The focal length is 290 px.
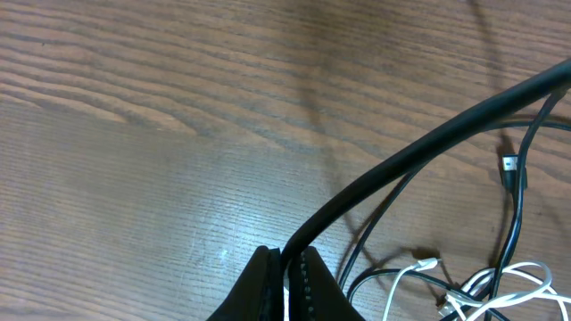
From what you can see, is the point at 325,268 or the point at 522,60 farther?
the point at 522,60

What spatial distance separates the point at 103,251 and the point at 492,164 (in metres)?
0.340

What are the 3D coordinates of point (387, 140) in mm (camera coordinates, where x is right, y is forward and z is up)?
(81, 234, 17)

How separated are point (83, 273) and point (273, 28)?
271 millimetres

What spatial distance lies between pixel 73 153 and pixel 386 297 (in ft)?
0.974

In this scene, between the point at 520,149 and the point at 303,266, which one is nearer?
the point at 303,266

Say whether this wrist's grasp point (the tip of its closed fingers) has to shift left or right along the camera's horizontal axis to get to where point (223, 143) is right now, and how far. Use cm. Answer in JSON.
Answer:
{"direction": "left", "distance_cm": 5.2}

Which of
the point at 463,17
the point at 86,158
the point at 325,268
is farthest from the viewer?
the point at 86,158

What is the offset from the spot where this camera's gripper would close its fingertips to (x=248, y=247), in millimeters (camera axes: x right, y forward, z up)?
(-33, 154, -41)

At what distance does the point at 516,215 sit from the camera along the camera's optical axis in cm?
23.4

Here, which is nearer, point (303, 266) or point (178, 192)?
point (303, 266)

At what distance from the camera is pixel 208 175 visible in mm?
243

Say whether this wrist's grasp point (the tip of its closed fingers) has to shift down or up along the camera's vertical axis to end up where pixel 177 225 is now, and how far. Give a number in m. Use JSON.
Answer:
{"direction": "down", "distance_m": 0.022}

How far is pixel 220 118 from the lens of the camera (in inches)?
9.36

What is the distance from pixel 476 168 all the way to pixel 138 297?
0.312m

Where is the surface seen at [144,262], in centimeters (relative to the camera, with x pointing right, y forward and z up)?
(-12.7, 25.5, -9.0)

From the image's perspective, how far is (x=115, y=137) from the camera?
24.3cm

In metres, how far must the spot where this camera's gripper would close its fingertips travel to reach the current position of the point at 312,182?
0.148

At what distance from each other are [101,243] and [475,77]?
0.344m

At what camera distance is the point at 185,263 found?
0.253 meters

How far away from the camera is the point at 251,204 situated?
24.5 centimetres

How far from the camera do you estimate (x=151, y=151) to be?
0.243 m

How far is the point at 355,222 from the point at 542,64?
19.0cm

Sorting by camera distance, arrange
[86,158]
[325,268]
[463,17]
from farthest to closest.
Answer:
[86,158] > [463,17] > [325,268]

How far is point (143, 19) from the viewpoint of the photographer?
0.760ft

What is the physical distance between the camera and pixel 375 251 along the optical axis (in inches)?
9.64

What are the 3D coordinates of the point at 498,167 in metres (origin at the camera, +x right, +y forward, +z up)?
(0.171, 0.233, -0.005)
